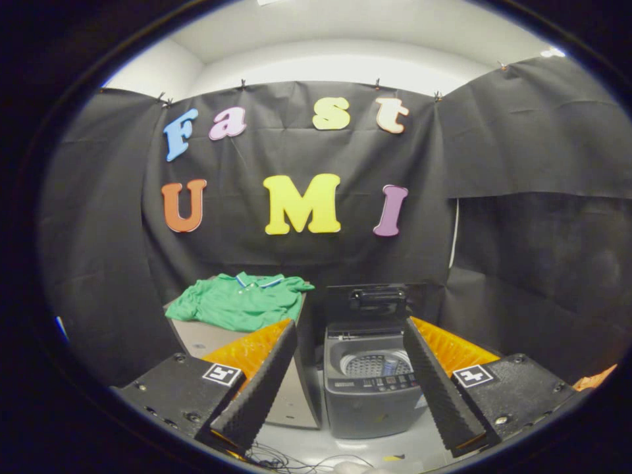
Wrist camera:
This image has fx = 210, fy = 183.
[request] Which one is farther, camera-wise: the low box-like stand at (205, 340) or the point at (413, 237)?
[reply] the point at (413, 237)
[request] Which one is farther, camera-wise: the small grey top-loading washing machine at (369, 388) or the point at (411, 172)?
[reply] the point at (411, 172)
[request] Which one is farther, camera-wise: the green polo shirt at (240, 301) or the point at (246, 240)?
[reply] the point at (246, 240)
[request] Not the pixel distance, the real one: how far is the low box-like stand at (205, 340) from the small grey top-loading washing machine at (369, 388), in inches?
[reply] 18.2in
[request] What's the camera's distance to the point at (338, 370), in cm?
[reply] 51.4cm
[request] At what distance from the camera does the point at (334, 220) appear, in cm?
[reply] 99.1cm
